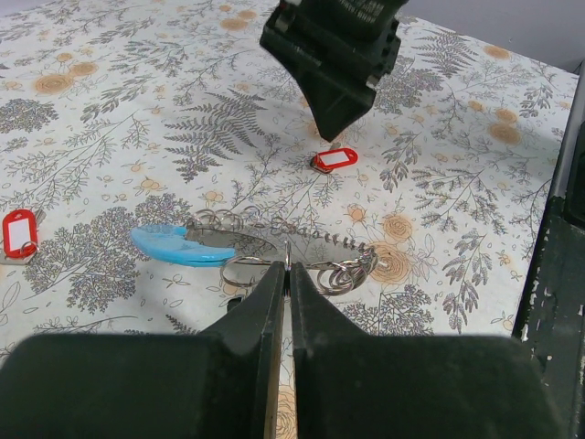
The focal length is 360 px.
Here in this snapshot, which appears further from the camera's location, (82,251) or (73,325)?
(82,251)

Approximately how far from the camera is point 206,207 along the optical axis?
0.314 meters

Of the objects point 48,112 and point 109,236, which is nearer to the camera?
point 109,236

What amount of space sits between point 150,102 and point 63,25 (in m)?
0.221

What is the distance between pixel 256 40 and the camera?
0.502 m

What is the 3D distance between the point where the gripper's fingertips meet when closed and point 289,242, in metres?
0.142

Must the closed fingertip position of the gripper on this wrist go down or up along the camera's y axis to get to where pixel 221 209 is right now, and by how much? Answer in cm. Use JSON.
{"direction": "up", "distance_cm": 3.1}

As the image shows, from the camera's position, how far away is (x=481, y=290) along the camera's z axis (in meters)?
0.290

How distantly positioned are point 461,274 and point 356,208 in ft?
0.347

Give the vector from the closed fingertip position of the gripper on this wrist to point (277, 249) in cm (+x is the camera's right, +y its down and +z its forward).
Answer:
(-1.0, 0.2, 14.4)

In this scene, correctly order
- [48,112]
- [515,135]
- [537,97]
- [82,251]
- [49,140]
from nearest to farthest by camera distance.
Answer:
[82,251] → [49,140] → [48,112] → [515,135] → [537,97]

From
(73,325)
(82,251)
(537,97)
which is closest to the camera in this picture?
(73,325)

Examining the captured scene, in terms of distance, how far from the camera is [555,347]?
265mm

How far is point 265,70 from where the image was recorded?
456 millimetres

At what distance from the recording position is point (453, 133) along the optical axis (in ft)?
1.359

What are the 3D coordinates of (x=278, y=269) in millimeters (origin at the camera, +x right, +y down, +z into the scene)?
(-6, 17, 132)

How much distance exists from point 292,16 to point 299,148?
0.465 feet

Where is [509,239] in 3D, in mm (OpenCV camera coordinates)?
(198, 14, 326)

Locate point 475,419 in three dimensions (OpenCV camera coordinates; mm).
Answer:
(15, 16, 30)

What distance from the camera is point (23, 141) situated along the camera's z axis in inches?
13.42

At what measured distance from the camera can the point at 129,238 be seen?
0.287 metres

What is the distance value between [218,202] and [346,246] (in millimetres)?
120

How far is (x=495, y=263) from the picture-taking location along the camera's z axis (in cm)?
30.7

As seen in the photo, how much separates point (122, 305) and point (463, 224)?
0.298m

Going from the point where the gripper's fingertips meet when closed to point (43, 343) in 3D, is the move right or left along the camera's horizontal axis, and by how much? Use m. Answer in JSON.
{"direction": "left", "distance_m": 0.020}

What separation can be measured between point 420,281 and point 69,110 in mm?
390

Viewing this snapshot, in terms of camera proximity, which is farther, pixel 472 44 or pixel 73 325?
pixel 472 44
